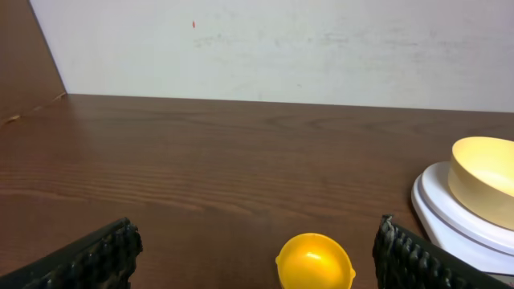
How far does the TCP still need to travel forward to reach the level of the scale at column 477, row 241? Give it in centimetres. 11.4
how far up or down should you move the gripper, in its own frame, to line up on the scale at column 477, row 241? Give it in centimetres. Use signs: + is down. +12.3
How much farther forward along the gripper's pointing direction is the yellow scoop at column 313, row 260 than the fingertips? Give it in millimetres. 112
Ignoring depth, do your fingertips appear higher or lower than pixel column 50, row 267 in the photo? Higher.
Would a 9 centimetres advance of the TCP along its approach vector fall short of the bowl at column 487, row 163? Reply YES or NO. YES.
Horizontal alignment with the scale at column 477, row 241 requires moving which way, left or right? right
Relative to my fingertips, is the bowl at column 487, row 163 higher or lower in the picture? Higher.
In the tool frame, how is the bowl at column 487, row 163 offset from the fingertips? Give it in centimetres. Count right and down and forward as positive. +27.9, +8.7, +20.3
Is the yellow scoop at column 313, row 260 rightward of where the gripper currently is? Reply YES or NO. YES.
